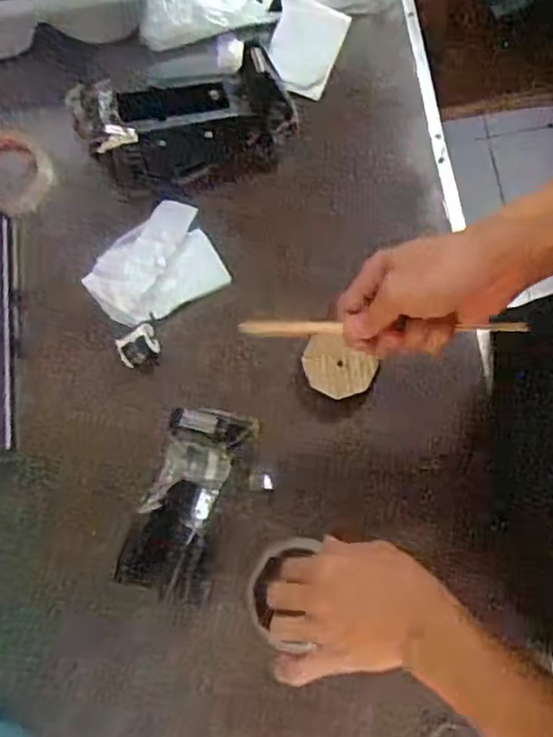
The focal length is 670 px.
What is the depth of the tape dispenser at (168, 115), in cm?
65.8
